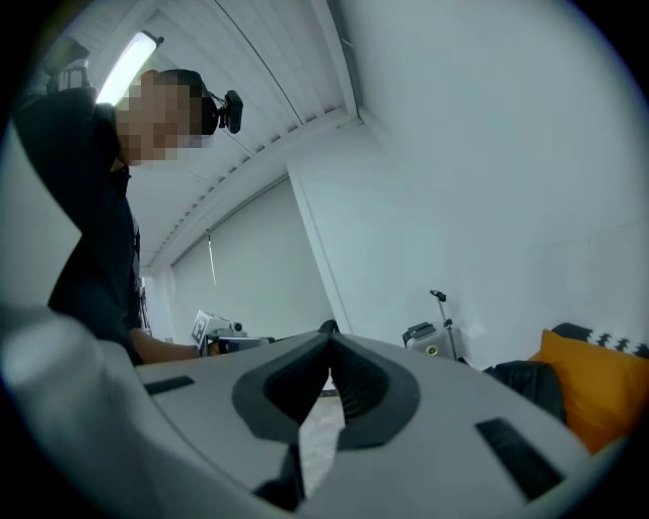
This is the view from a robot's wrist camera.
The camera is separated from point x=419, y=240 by 3.6 ft.
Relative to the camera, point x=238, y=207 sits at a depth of 6.3 ft.
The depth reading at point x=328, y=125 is 4.4 ft.
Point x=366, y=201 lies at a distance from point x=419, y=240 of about 1.8 ft.
